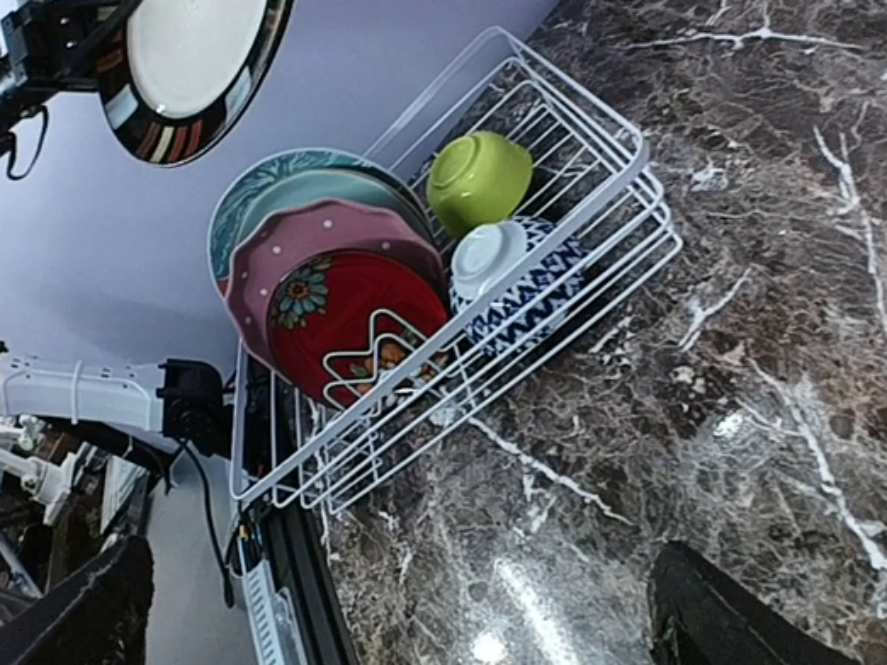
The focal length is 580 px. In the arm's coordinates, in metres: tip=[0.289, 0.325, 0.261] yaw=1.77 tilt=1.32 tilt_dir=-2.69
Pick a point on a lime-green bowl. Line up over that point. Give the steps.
Lime-green bowl: at (481, 174)
Where the gripper would land: (751, 635)
Gap right in the image: about -0.081 m
Gap up in the image: about 0.396 m
Image right, in the arm's axes = (cos(yaw), sin(yaw)) = (cos(1.77), sin(1.77)) = (-0.198, 0.980)
Image up, in the arm's axes = (-sin(yaw), cos(yaw)) = (-0.980, -0.198)
Move = gap right * image right + gap up * image up = -0.081 * (-0.198, 0.980) + 0.396 * (-0.980, -0.198) = (-0.372, -0.158) m
New position = tip + move = (0.289, 0.325) + (-0.372, -0.158) = (-0.083, 0.167) m
Distance to move = sqrt((-0.372)^2 + (-0.158)^2) = 0.404 m
Lined up to begin with (within 0.02 m)? 0.404 >= 0.02, so no
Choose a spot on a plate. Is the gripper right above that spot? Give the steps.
Plate: at (323, 303)
Where the gripper would land: (751, 635)
Gap right in the image: about -0.222 m
Gap up in the image: about 0.299 m
Image right, in the arm's axes = (cos(yaw), sin(yaw)) = (cos(1.77), sin(1.77)) = (-0.198, 0.980)
Image up, in the arm's axes = (-sin(yaw), cos(yaw)) = (-0.980, -0.198)
Move = gap right * image right + gap up * image up = -0.222 * (-0.198, 0.980) + 0.299 * (-0.980, -0.198) = (-0.249, -0.277) m
New position = tip + move = (0.289, 0.325) + (-0.249, -0.277) = (0.040, 0.048) m
Distance to move = sqrt((-0.249)^2 + (-0.277)^2) = 0.372 m
Lined up (within 0.02 m)? 0.372 >= 0.02, so no
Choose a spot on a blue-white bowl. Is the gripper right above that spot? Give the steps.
Blue-white bowl: at (493, 247)
Where the gripper would land: (751, 635)
Gap right in the image: about -0.072 m
Gap up in the image: about 0.278 m
Image right, in the arm's axes = (cos(yaw), sin(yaw)) = (cos(1.77), sin(1.77)) = (-0.198, 0.980)
Image up, in the arm's axes = (-sin(yaw), cos(yaw)) = (-0.980, -0.198)
Move = gap right * image right + gap up * image up = -0.072 * (-0.198, 0.980) + 0.278 * (-0.980, -0.198) = (-0.258, -0.126) m
New position = tip + move = (0.289, 0.325) + (-0.258, -0.126) = (0.031, 0.199) m
Distance to move = sqrt((-0.258)^2 + (-0.126)^2) = 0.287 m
Lined up (within 0.02 m)? 0.287 >= 0.02, so no
